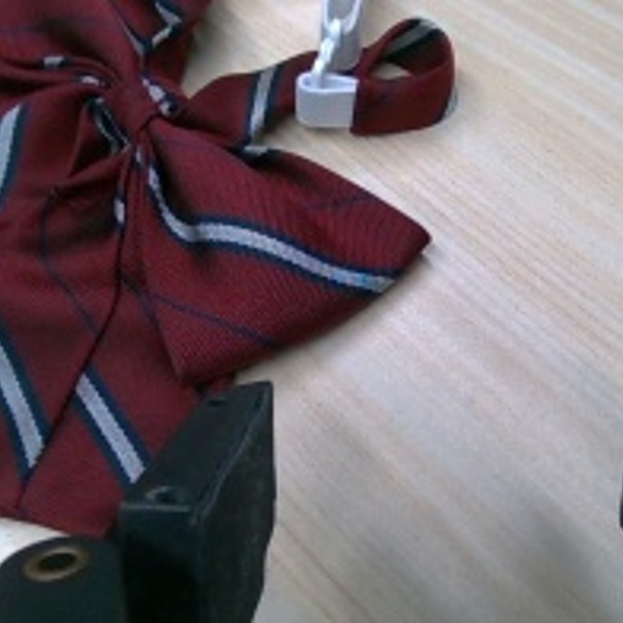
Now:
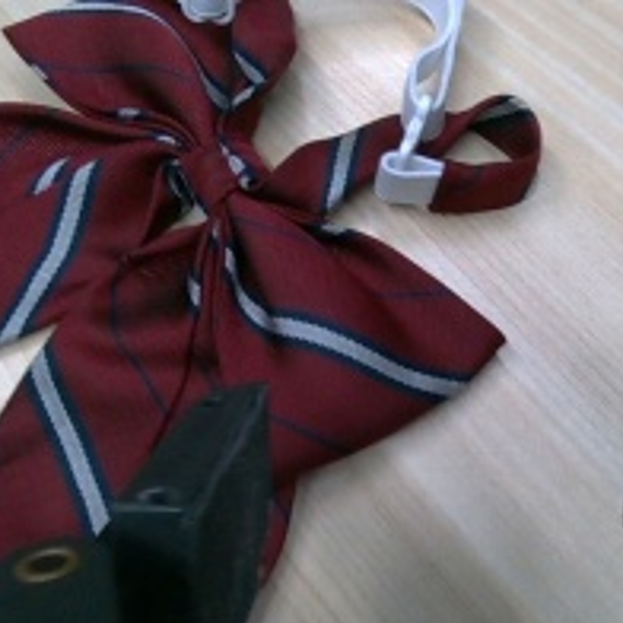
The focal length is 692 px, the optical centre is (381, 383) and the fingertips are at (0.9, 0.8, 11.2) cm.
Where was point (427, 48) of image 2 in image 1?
out of view
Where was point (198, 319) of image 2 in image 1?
[124, 237]
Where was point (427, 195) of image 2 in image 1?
[347, 117]
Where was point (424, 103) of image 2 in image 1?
[335, 26]
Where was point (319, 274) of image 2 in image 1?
[241, 185]
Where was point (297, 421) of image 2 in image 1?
[226, 319]
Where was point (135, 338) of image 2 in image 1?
[63, 263]
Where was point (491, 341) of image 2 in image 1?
[417, 240]
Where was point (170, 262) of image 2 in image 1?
[97, 192]
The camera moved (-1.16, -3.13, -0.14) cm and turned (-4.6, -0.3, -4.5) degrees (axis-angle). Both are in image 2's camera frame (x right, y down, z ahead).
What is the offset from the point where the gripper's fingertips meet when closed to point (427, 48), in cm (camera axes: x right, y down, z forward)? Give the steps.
In image 1: out of view, so can't triangulate
Depth by eye: about 15.6 cm
Right of the camera = (x - centre x) * depth / focal length = (427 - 381) * 15.6 / 692 = 1.0 cm
Down from the camera = (y - centre y) * depth / focal length = (48 - 383) * 15.6 / 692 = -7.6 cm
From the fingertips = (right, down, depth) - fingertips = (1.0, -7.6, 15.6) - (0.9, 0.8, 11.2) = (0.1, -8.4, 4.4) cm
Between the fingers? no
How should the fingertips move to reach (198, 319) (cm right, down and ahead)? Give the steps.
In image 1: (124, 237)
Lens distortion: small
With the camera's turn undone = (124, 237) rotated by (4.6, 0.3, 4.5) degrees = (137, 158)
Disparity in y = 158 - 319 = -161 px
Pixels from centre = 158 - 383 = -225 px
Depth = (focal length * move down - pixels from centre * move ahead) / disparity = (692 * (-3.13) - (-225) * (-0.14)) / (-161) = (-2165.96 - 31.5) / (-161) = -2197.46 / (-161) = 13.6 cm
Right of the camera = (x - centre x) * depth / focal length = (198 - 381) * 13.6 / 692 = -3.6 cm
Down from the camera = (y - centre y) * depth / focal length = (319 - 383) * 13.6 / 692 = -1.3 cm
From the fingertips = (right, down, depth) - fingertips = (-3.6, -1.3, 13.6) - (0.9, 0.8, 11.2) = (-4.5, -2.1, 2.4) cm
Between the fingers? no
